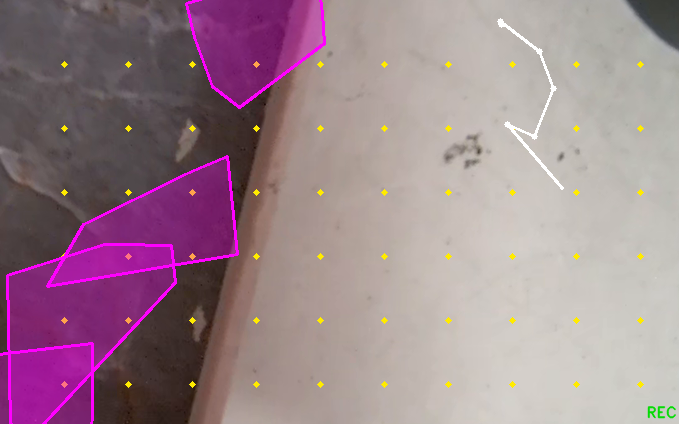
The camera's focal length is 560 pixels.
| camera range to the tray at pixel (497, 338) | 12 centimetres |
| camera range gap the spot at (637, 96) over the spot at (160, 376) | 4 centimetres |
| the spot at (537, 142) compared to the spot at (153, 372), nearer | the spot at (153, 372) |
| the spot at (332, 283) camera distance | 10 centimetres |
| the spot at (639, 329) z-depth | 14 centimetres |
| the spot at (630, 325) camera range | 14 centimetres |
